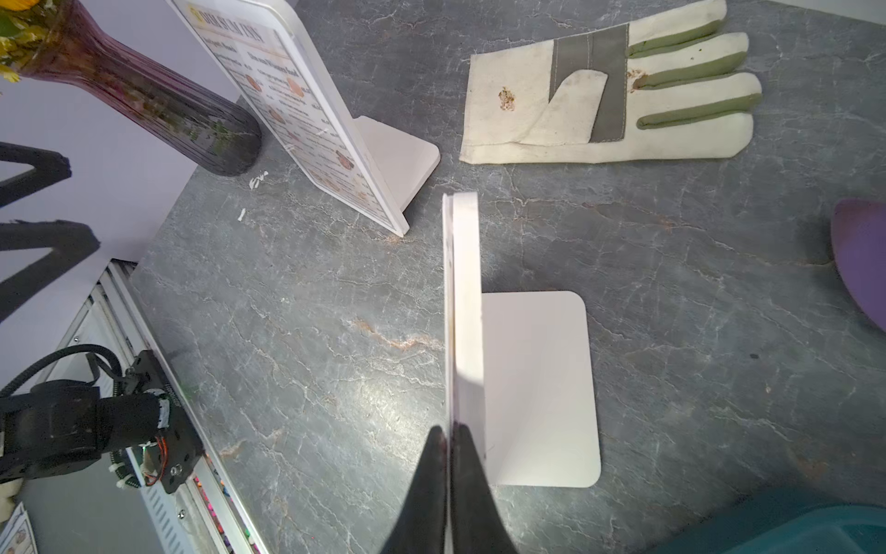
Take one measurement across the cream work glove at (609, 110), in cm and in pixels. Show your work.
Actual size ~ 13.5 cm
Edges: (606, 28), (612, 161)
Size in the image = sqrt((612 - 606)**2 + (161 - 28)**2) = 133 px
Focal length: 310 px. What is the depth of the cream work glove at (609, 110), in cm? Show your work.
Distance = focal length * actual size / size in the image = 310 * 13.5 / 133 = 31.5 cm
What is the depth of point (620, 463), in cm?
24.7
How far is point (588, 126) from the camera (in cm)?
29.7
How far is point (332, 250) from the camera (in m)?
0.389
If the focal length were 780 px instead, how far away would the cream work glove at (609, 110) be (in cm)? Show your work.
Distance = focal length * actual size / size in the image = 780 * 13.5 / 133 = 79.2 cm
